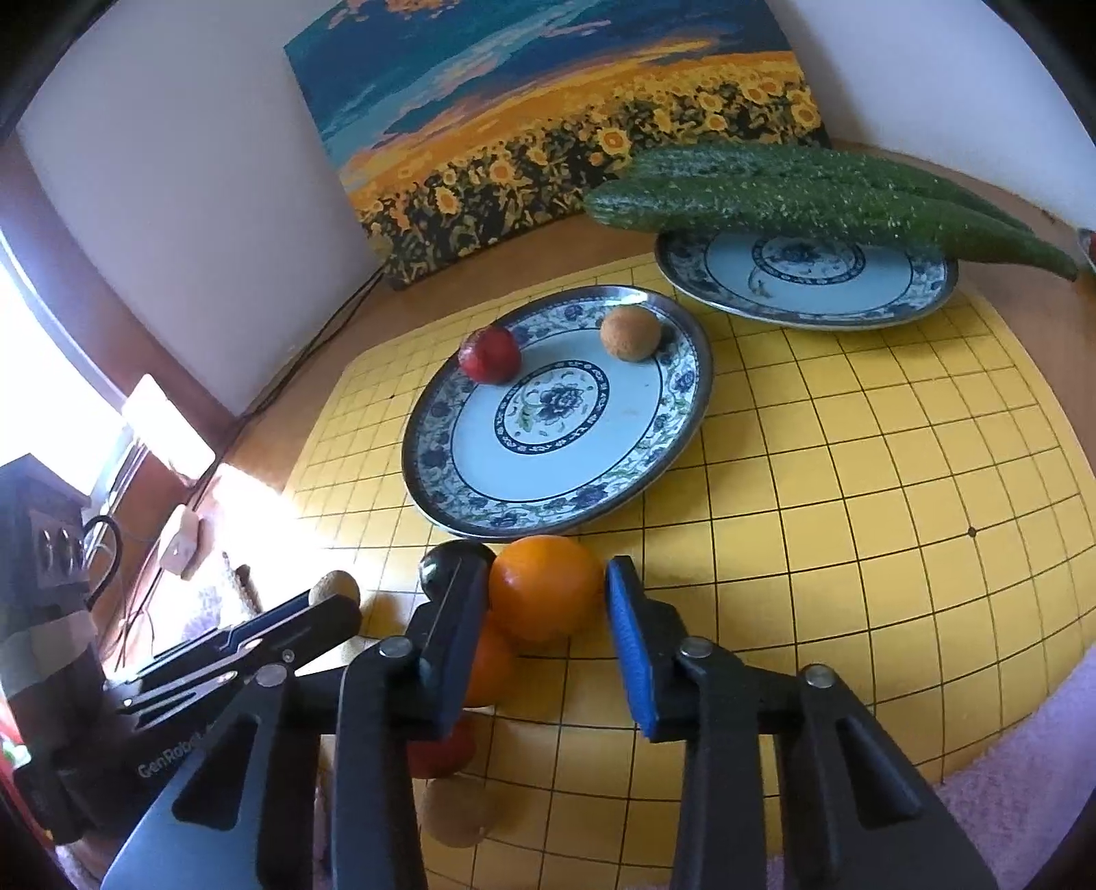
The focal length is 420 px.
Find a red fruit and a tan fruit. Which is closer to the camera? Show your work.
Red fruit: pixel (488, 353), depth ≈ 19.8 cm
Tan fruit: pixel (629, 332), depth ≈ 16.7 cm
Compare the depths: 16.7 < 19.8
Closer to the camera: tan fruit
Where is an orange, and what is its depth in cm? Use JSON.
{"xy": [545, 596], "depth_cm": 11.0}
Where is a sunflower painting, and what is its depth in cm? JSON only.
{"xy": [549, 137], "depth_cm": 30.8}
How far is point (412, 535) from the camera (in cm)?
18.4
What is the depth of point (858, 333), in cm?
14.5
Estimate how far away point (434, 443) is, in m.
0.203
